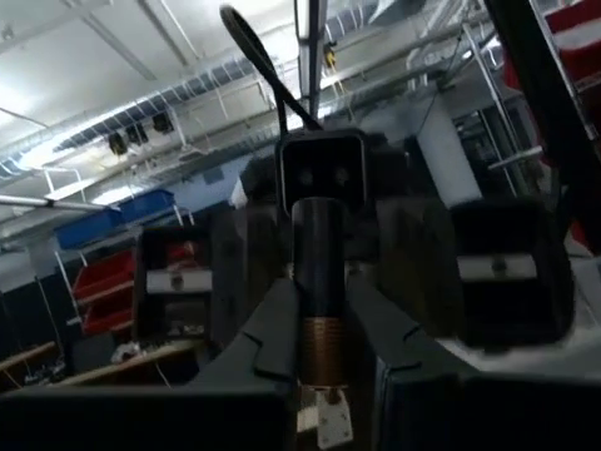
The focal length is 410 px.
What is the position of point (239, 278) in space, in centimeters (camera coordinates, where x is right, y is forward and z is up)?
(-2.6, 16.9, -2.2)

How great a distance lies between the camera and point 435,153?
4555mm

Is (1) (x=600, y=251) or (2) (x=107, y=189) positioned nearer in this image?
(1) (x=600, y=251)

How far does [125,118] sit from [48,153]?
0.797 m

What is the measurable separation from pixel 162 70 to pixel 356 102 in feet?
6.713

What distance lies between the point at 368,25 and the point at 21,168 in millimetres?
3343

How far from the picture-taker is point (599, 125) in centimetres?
131.4

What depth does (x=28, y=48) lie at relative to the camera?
2.682m

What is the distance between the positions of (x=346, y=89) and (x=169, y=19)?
6.422ft

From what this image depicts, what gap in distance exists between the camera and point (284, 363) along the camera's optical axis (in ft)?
0.207

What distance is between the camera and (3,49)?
249.4 cm

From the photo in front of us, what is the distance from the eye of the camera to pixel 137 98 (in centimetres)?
343.1

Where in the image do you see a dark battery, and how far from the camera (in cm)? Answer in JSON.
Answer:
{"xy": [317, 268], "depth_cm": 9.9}

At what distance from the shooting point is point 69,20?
2536 mm

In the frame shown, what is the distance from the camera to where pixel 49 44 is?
272.7 centimetres

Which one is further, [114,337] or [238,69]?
[238,69]

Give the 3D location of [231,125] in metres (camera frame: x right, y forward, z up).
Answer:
(-0.723, 4.142, 1.025)

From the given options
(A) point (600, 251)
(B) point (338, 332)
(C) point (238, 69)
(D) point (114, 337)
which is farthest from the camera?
(C) point (238, 69)
